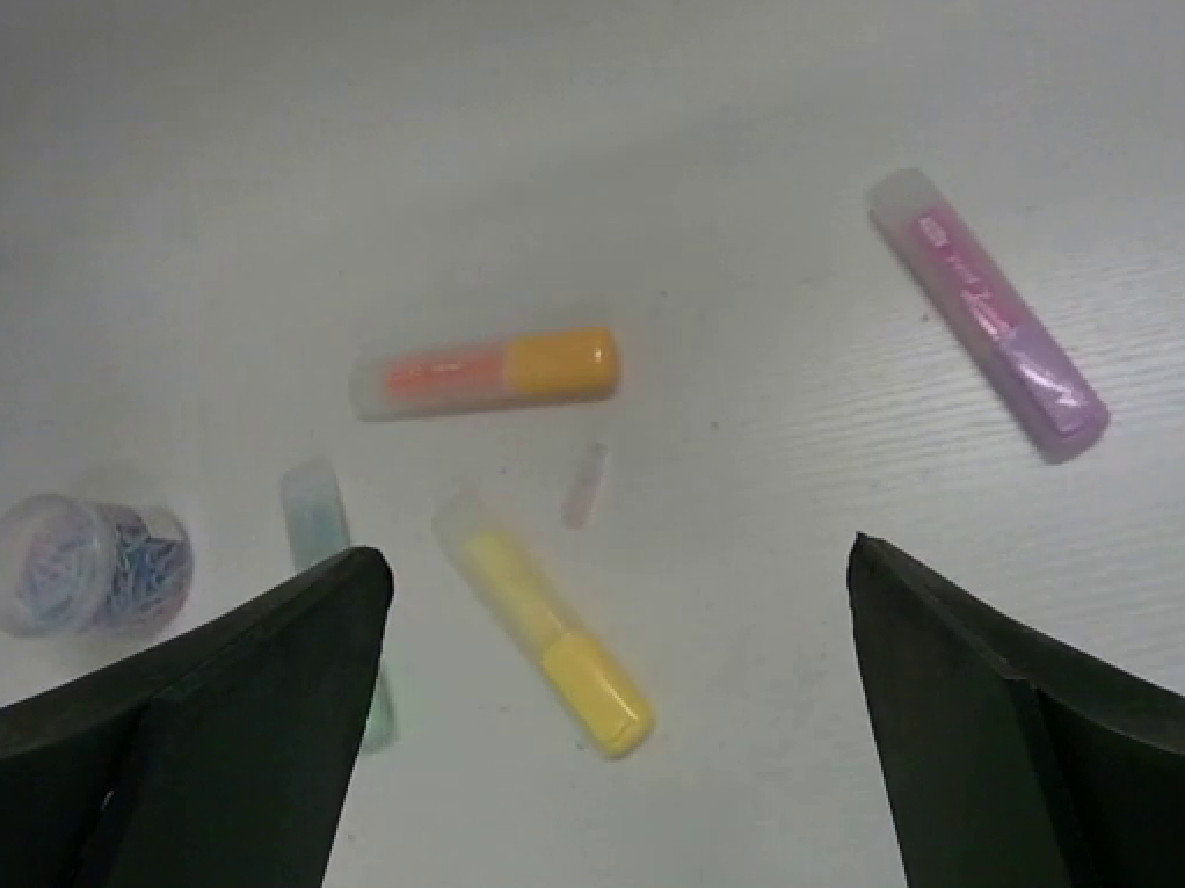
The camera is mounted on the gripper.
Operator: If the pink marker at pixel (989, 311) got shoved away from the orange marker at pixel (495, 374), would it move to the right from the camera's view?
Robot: yes
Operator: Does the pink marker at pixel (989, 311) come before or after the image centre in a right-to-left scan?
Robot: before
